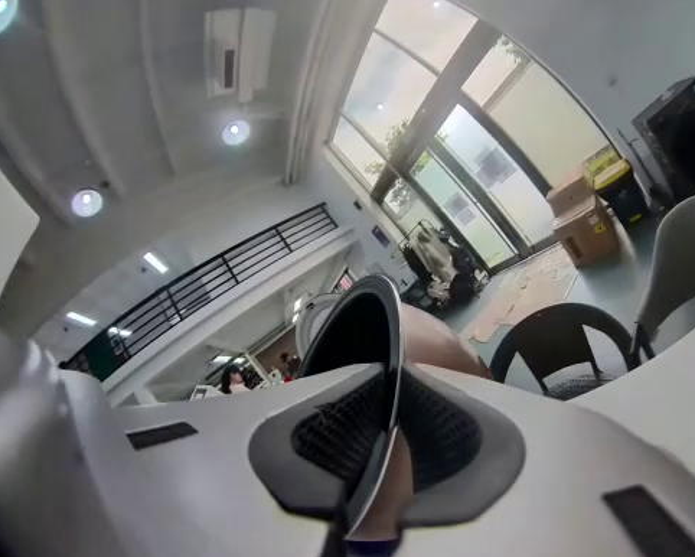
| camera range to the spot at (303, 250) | 5.19 m. |
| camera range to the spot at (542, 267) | 2.11 m. |
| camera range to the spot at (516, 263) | 2.90 m. |
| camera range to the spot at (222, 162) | 4.98 m. |
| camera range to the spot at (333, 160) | 4.96 m. |
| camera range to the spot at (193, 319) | 4.16 m. |
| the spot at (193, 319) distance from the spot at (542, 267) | 6.05 m. |
